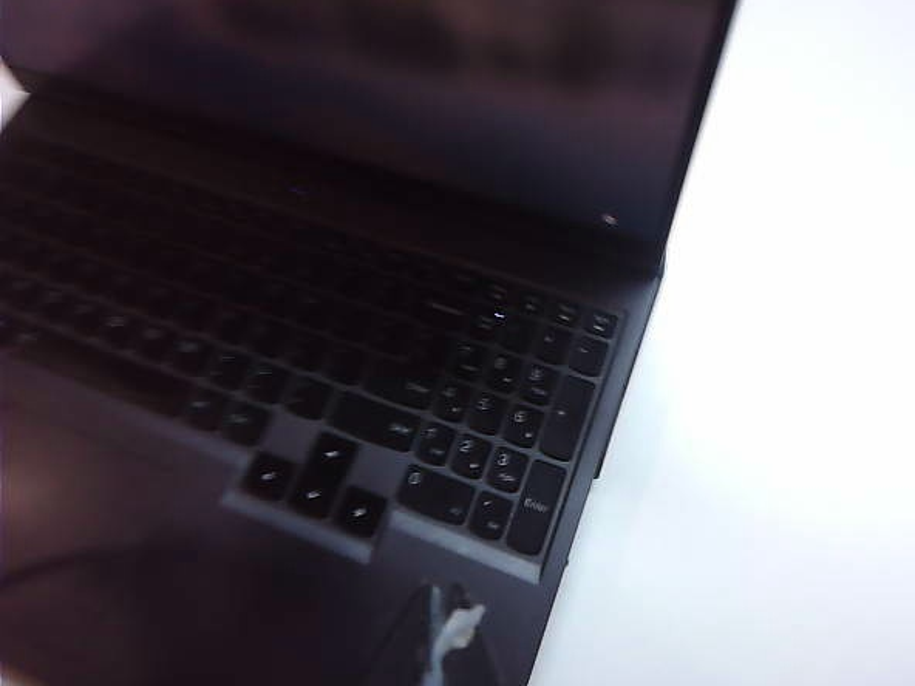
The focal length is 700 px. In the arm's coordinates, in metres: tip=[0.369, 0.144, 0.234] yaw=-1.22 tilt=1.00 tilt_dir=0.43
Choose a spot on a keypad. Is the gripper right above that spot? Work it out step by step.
Keypad: pixel (504, 416)
Where the gripper would land: (540, 627)
Error right in the picture ≈ -0.014 m
Error up in the picture ≈ 0.078 m
Picture right, in the arm's axes = (cos(yaw), sin(yaw)) = (cos(-1.22), sin(-1.22)) = (0.344, -0.939)
Picture up, in the arm's axes = (-sin(yaw), cos(yaw)) = (0.939, 0.344)
Move = error right · picture right + error up · picture up = -0.014 · (0.344, -0.939) + 0.078 · (0.939, 0.344) = (0.068, 0.040) m
Goal = tip + move = (0.369, 0.144) + (0.068, 0.040) = (0.437, 0.184) m
Length of the move = √(0.068² + 0.040²) = 0.079 m
Lined up (within 0.02 m)? 0.079 ≥ 0.02, so no
